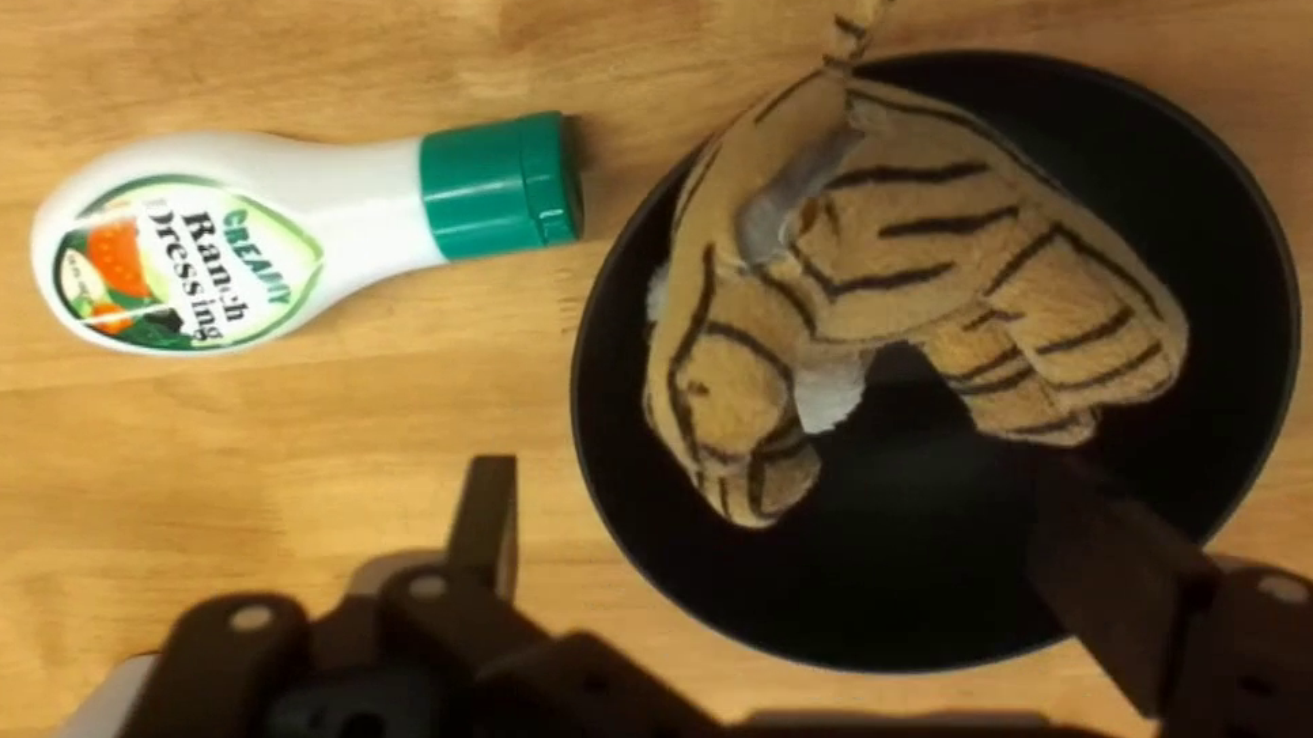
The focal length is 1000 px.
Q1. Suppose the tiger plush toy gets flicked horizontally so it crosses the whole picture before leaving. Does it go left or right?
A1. left

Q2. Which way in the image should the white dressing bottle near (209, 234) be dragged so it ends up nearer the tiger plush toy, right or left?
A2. right

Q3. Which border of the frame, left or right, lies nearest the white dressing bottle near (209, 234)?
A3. left

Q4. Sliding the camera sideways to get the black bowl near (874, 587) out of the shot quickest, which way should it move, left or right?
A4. left

